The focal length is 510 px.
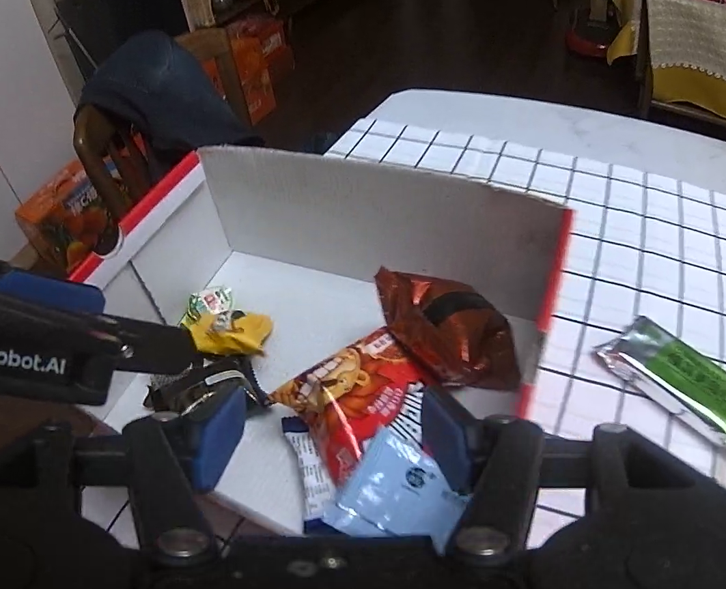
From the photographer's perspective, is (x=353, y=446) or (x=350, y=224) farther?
(x=350, y=224)

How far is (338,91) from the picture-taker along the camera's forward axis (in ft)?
7.238

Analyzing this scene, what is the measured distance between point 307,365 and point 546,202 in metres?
0.193

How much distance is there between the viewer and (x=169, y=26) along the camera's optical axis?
1928mm

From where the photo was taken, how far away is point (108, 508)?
29.2 cm

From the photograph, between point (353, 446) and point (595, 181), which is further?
point (595, 181)

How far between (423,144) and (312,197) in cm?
21.2

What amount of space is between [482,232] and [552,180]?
0.193 m

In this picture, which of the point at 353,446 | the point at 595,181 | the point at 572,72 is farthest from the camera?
the point at 572,72

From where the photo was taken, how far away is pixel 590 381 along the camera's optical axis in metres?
0.317

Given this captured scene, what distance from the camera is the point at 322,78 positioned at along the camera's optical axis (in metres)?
2.330

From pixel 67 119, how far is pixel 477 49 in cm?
197.0

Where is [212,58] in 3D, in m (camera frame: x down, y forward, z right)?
(-0.499, 0.960, -0.315)

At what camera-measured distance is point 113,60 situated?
75.4cm

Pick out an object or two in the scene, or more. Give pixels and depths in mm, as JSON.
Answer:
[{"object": "light blue packet", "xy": [394, 489], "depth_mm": 246}, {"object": "green foil packet", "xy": [688, 379], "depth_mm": 281}, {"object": "copper foil bag", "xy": [449, 332], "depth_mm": 274}, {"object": "dark jacket", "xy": [162, 93], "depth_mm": 767}, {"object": "orange-red packet", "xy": [346, 393], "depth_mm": 276}]

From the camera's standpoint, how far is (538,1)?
2824mm

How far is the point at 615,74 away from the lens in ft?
6.718

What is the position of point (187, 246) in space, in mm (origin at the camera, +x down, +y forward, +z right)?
(-37, 384, -138)
